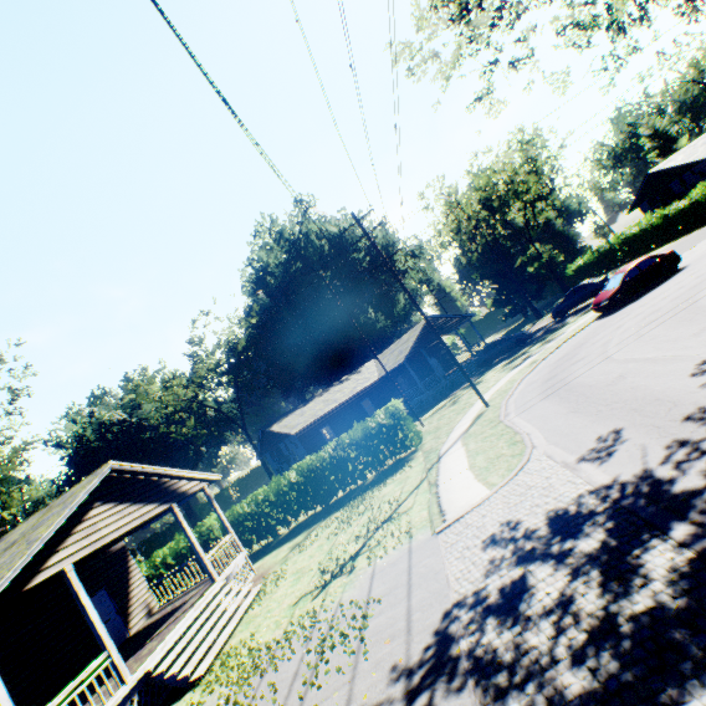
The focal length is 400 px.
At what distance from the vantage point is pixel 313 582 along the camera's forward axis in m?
12.0

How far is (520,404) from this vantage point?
16.6m

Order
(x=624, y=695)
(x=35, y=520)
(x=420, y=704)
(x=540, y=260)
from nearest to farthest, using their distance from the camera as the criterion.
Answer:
(x=624, y=695) < (x=420, y=704) < (x=35, y=520) < (x=540, y=260)

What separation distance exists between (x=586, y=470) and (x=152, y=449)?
62467 millimetres

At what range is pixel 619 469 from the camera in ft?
25.2

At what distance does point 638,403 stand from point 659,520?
4.95 m

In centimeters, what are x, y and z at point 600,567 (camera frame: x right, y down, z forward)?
(344, 299, 558)

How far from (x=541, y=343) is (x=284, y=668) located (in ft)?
85.7

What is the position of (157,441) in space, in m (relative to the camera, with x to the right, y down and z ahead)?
(-30.18, 13.76, 59.93)

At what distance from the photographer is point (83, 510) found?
38.6 feet

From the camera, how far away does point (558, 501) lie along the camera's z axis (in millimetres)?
7879

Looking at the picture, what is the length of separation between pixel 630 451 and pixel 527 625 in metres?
4.42

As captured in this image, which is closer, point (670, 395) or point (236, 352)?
point (670, 395)

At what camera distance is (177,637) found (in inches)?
455

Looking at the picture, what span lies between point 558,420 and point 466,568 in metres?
6.36

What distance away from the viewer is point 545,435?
11.6 meters

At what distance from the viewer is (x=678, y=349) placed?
38.3 feet

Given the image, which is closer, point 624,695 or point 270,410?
point 624,695

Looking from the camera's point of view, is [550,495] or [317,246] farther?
[317,246]

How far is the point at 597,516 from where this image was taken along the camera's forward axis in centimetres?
674

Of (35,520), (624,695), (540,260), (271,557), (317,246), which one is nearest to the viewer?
(624,695)

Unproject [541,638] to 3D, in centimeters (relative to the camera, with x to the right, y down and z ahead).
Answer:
(240, 366, 509)

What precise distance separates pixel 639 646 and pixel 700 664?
0.55 metres
